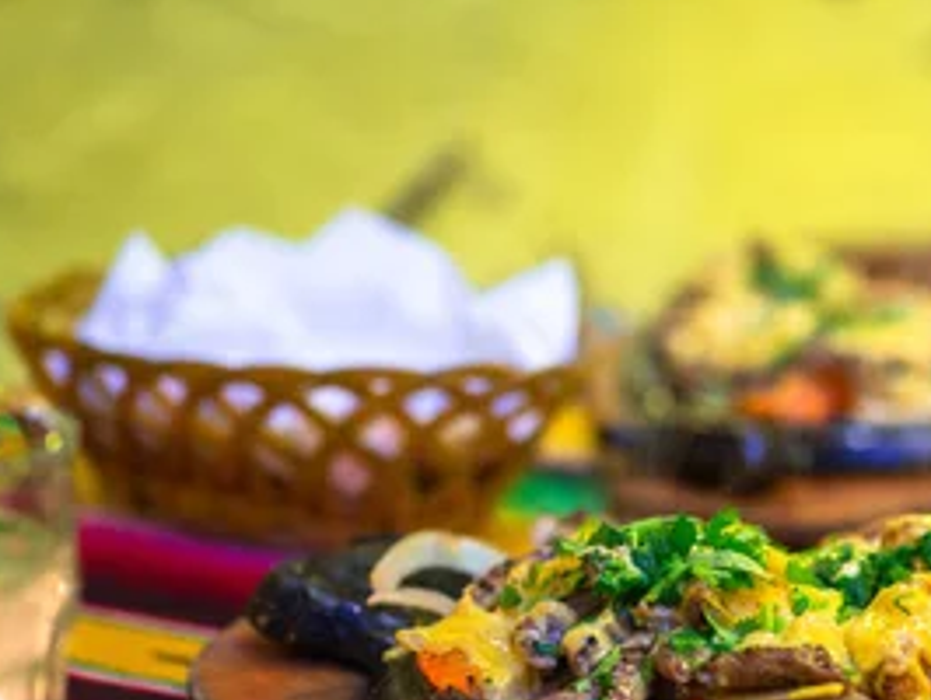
> So how far away from us is the wicker basket in this picture? Reply in plain English.
Seen from the camera, the wicker basket lies at a depth of 0.959 meters.
